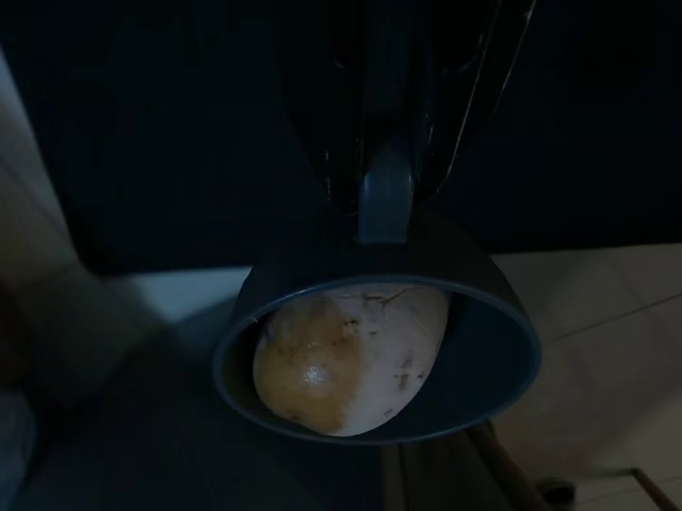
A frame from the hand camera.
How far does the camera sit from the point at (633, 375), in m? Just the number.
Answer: 0.929
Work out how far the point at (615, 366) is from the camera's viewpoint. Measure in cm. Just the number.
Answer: 91.9
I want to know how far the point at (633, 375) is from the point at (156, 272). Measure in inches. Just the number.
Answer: 41.5
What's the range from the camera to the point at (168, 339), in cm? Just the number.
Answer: 83.0
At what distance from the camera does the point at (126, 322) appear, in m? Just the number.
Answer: 0.883
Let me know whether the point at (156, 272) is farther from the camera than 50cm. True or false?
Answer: true
